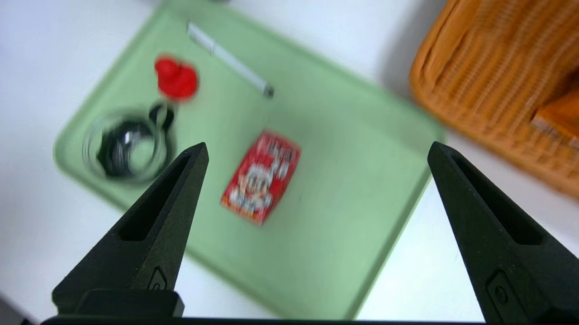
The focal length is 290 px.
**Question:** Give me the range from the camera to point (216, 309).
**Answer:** Roughly 11.9 inches from the viewpoint.

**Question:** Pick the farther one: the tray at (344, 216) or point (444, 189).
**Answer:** That's the tray at (344, 216).

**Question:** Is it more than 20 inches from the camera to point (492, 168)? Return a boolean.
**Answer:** false

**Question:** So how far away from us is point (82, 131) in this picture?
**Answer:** Close to 13.5 inches.

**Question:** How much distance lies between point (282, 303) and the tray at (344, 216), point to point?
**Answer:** Just about 4.3 inches.

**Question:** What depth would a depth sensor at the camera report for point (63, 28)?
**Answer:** I'd estimate 14.7 inches.

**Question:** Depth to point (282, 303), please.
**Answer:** That's 11.9 inches.

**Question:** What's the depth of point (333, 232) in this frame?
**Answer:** Roughly 12.3 inches.

